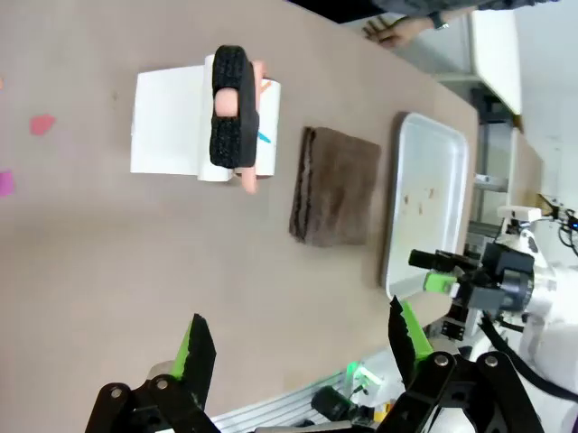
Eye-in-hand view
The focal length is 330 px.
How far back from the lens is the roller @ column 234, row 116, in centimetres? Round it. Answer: Around 20 centimetres
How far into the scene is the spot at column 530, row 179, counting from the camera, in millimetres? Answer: Around 2118 millimetres
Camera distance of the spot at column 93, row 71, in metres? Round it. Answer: Around 0.25 metres
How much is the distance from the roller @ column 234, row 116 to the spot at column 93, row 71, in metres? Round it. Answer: Around 0.19 metres
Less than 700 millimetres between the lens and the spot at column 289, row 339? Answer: Yep
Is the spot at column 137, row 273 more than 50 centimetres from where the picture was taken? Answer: Nope
